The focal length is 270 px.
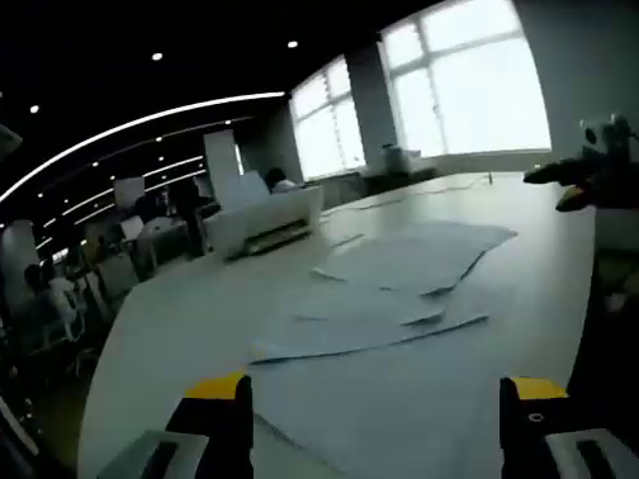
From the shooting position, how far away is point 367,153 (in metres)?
3.369

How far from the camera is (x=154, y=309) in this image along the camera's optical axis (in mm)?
574

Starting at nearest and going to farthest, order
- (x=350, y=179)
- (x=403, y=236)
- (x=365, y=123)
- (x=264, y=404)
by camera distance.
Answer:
1. (x=264, y=404)
2. (x=403, y=236)
3. (x=350, y=179)
4. (x=365, y=123)

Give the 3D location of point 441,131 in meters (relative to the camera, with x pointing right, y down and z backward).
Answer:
(1.244, -1.180, -2.455)

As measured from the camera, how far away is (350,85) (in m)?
3.194

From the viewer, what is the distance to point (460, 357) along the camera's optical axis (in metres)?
0.207

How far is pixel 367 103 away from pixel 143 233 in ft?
9.695

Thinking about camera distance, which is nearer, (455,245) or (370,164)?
(455,245)

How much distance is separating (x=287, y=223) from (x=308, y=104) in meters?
3.913

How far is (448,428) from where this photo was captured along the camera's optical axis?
0.465ft

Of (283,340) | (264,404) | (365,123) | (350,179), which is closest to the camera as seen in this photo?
(264,404)

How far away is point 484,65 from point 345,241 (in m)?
2.436

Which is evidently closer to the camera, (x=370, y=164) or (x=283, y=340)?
(x=283, y=340)

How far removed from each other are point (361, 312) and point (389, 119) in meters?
3.048

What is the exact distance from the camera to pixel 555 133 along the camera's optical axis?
1.417 metres

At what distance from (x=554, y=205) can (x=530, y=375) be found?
71.0cm

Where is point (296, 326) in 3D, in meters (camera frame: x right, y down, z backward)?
(-0.035, 0.118, -0.353)

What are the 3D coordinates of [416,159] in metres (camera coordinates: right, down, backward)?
(0.959, -0.836, -2.509)

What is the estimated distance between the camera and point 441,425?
147mm

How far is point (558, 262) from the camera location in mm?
293

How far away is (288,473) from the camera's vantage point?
14.1 cm

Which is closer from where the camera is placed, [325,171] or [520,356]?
[520,356]

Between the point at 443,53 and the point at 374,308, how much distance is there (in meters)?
2.915
